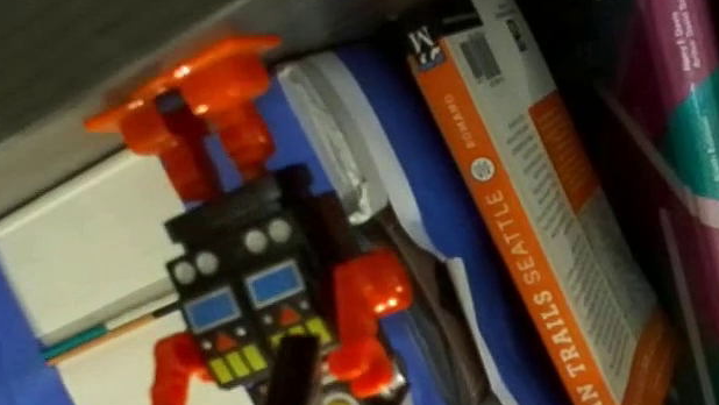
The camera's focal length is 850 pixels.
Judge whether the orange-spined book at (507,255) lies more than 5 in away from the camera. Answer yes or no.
yes
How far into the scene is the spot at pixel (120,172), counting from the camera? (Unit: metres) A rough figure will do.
0.28 m
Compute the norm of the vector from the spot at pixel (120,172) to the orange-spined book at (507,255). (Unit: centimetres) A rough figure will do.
13 cm
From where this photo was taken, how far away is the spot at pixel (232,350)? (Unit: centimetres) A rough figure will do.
18 cm
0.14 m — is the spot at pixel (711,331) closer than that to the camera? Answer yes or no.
no
